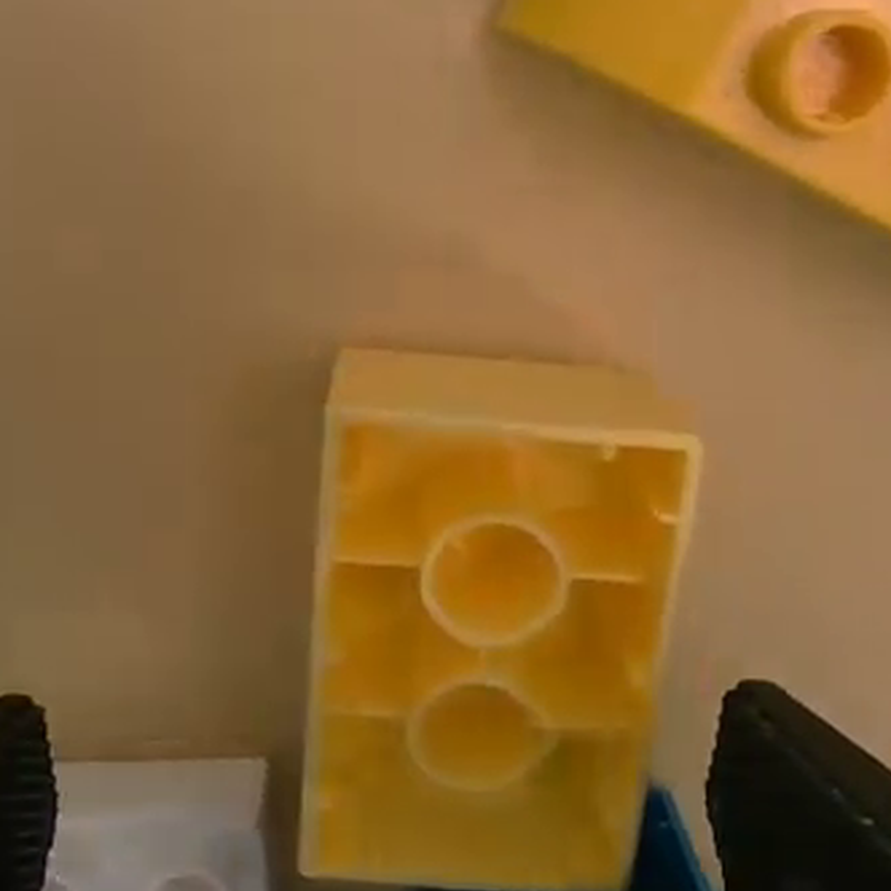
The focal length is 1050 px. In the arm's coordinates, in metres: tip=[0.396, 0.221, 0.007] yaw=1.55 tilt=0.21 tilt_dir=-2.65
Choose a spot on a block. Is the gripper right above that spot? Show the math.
Block: pixel (508, 503)
Going straight down, the gripper lands at: (392, 707)
Error right in the image ~ 0.011 m
Error up in the image ~ 0.020 m
Image right, in the arm's axes = (cos(yaw), sin(yaw)) = (cos(1.55), sin(1.55)) = (0.021, 1.000)
Image up, in the arm's axes = (-sin(yaw), cos(yaw)) = (-1.000, 0.021)
Move = error right * image right + error up * image up = 0.011 * (0.021, 1.000) + 0.020 * (-1.000, 0.021) = (-0.020, 0.011) m
Goal = tip + move = (0.396, 0.221) + (-0.020, 0.011) = (0.376, 0.232) m
Length of the move = sqrt((-0.020)**2 + 0.011**2) = 0.023 m
Lined up (within 0.02 m)? 0.023 >= 0.02, so no
